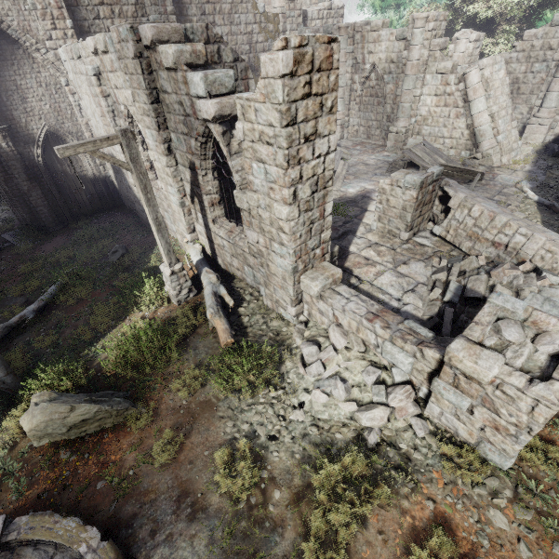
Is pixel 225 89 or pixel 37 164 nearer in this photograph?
pixel 225 89

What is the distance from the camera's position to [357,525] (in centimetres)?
420

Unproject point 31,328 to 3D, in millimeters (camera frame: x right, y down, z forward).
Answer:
(-7674, 1530, 9062)

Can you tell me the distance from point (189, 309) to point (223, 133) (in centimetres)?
462

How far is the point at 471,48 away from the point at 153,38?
62.7 feet

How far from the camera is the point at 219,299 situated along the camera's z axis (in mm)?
8344

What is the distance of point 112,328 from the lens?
337 inches

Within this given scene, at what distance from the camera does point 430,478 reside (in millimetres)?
4648

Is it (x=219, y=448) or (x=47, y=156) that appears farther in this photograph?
(x=47, y=156)

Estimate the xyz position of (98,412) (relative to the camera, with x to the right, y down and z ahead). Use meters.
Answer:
(-3.51, 2.58, 5.65)

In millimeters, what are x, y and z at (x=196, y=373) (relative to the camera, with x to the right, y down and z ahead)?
(-1921, 2179, 6809)

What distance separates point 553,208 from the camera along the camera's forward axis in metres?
10.8

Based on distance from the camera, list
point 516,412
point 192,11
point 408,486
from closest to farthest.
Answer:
point 516,412
point 408,486
point 192,11

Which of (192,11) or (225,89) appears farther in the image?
(192,11)

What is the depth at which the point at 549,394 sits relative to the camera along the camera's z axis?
12.0ft

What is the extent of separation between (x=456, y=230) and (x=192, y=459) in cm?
930

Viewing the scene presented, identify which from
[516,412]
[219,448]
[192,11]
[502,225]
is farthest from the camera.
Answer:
[192,11]

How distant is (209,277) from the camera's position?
9.07 meters

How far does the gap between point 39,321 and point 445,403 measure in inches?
440

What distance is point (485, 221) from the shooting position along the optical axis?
8526mm

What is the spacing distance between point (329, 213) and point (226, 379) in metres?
4.19

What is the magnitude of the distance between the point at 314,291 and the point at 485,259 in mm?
5523

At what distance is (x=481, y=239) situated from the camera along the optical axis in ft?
28.4
